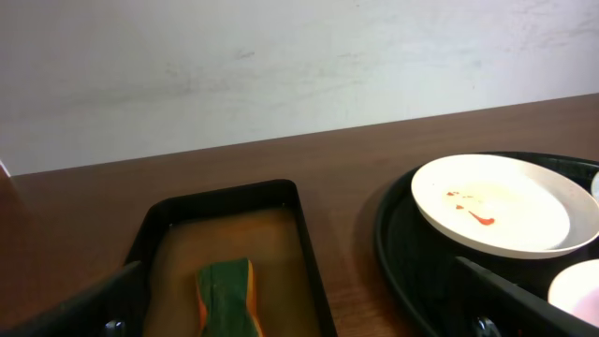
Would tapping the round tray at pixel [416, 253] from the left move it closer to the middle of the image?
no
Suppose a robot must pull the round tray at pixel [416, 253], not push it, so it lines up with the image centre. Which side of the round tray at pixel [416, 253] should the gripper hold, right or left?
left
